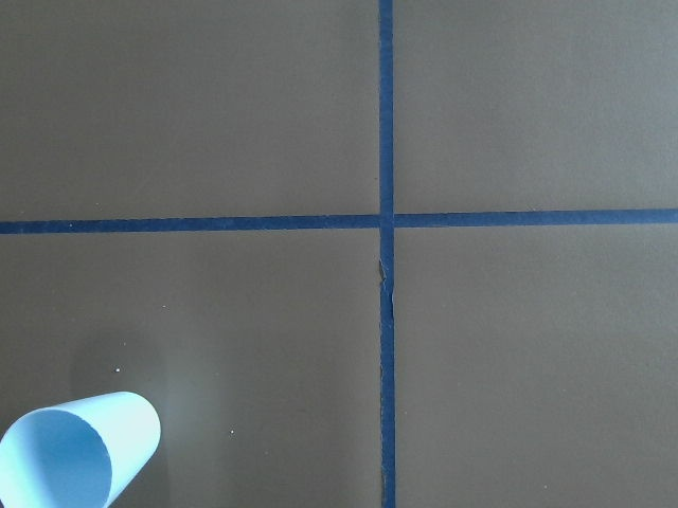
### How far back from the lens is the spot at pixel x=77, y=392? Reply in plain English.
The depth is 37.9 centimetres.

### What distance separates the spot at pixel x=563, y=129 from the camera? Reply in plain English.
I'd estimate 34.8 centimetres.

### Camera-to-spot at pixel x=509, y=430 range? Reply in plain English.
Roughly 34.8 centimetres.

